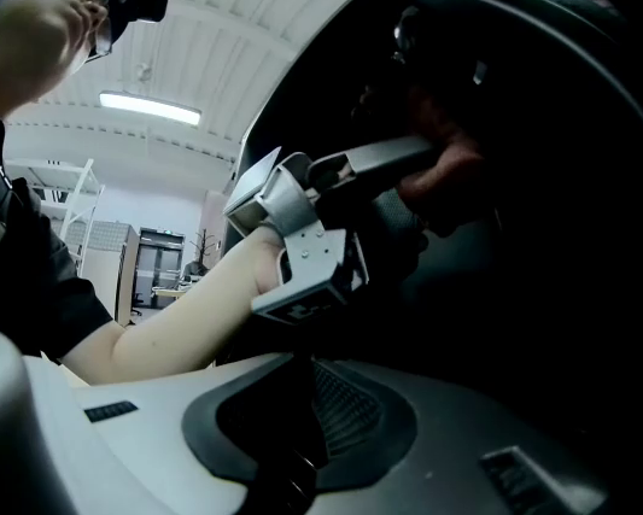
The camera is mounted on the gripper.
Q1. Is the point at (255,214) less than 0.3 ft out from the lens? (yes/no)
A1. no

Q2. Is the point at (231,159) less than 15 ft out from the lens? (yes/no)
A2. yes

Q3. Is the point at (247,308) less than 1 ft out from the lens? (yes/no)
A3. yes

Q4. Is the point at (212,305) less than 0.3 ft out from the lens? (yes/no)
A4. no

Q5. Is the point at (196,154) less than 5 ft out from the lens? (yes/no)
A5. no

